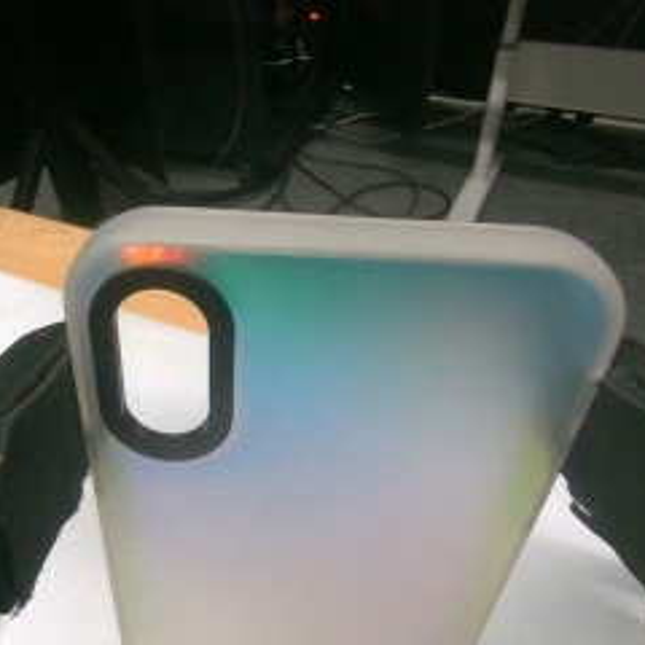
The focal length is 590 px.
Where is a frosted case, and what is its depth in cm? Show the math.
Pixel: (337, 444)
Edge pixels: (84, 425), (579, 425)
Apparent size = 579 - 84 = 495 px
Real size ~ 6.7 cm
Depth = focal length * real size / apparent size = 590 * 6.7 / 495 = 8.0 cm
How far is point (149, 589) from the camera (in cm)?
9.4
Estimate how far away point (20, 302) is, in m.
0.450
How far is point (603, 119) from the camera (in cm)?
186.7
